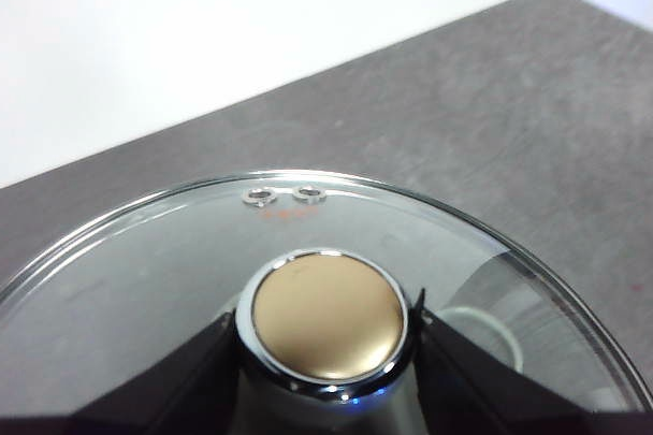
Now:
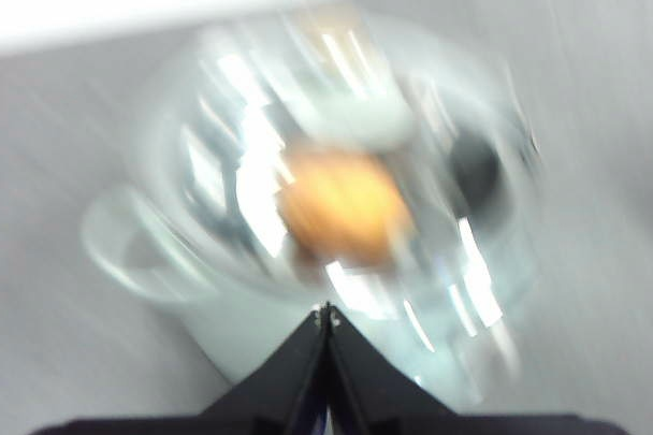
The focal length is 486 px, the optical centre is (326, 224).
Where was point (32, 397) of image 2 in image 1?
out of view
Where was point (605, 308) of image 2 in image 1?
out of view
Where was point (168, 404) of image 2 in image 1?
out of view
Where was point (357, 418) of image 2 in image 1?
on the gripper
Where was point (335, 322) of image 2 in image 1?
on the gripper
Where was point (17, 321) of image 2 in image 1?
out of view
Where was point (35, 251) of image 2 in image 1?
out of view
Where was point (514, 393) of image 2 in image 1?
out of view
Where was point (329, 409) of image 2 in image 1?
on the gripper
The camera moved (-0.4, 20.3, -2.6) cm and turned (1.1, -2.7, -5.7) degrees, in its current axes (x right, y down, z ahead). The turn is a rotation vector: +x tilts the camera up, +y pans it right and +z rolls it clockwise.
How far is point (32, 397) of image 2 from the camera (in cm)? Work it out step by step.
Match in image 1: out of view, so can't triangulate
Depth ~ 32.3 cm
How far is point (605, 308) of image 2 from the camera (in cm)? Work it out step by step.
Match in image 1: out of view, so can't triangulate
Depth ~ 36.6 cm
